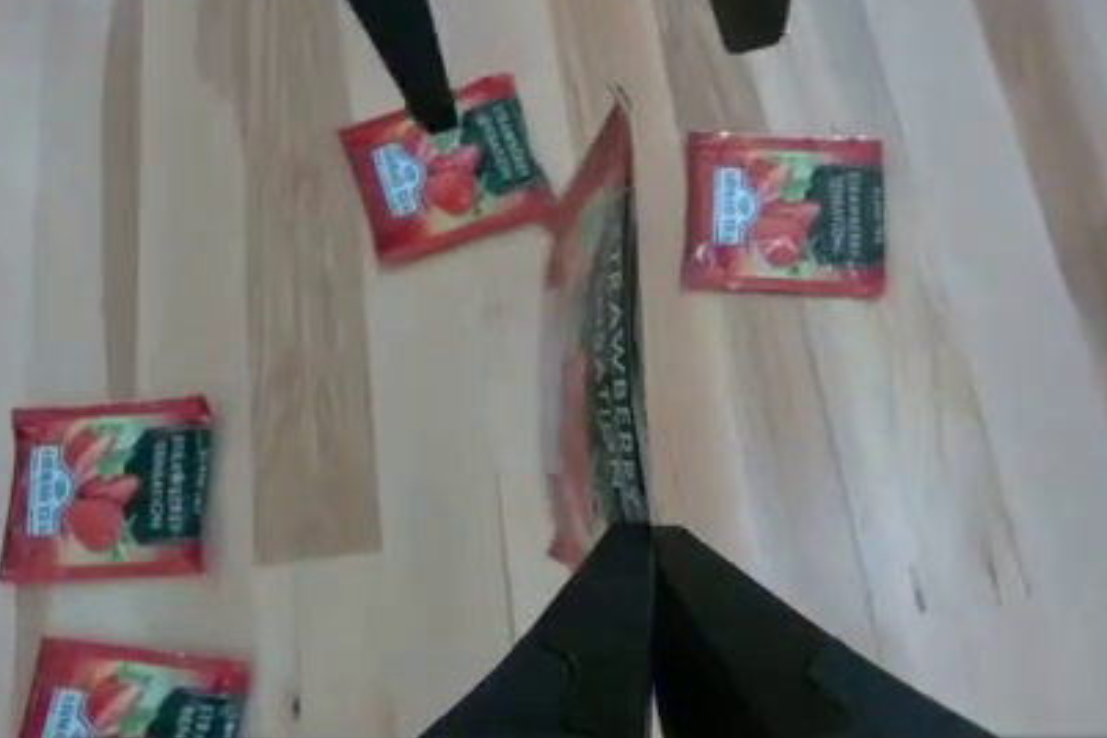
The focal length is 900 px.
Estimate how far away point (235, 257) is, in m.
0.352
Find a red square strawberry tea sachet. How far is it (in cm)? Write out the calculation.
Location: (452, 185)
Edges: (364, 197), (526, 143)
Size in pixels = sqrt((526 - 364)^2 + (197 - 143)^2) = 171 px
Real size ≈ 6.8 cm
Depth = focal length * real size / size in pixels = 900 * 6.8 / 171 = 35.8 cm
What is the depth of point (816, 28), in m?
0.370
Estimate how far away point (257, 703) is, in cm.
30.2
